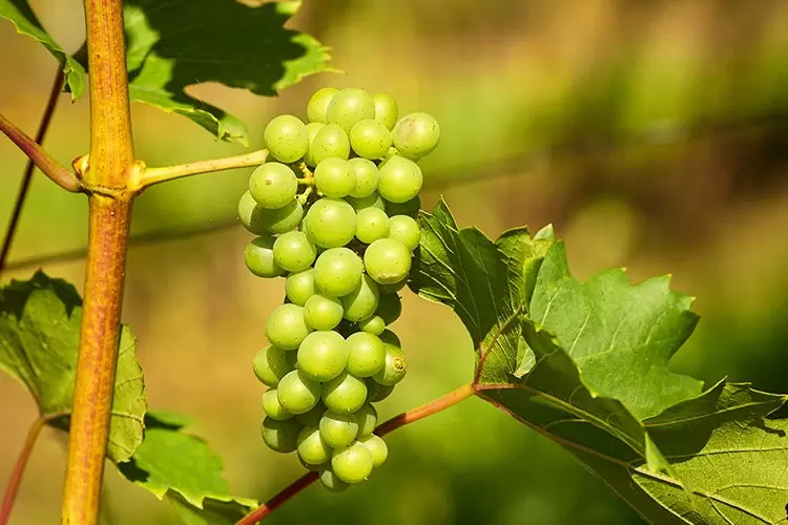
* **the green grape seen at (323, 355) camera distance:** 0.396 m
* **depth at the spot at (623, 357):** 0.412 m
* **depth at the spot at (111, 3):** 0.406 m
* **distance from camera to the spot at (336, 302):** 0.403 m
* **the spot at (519, 258) depth value:** 0.410 m
* **distance from the spot at (519, 258) to the green grape seen at (323, 355):** 0.061 m
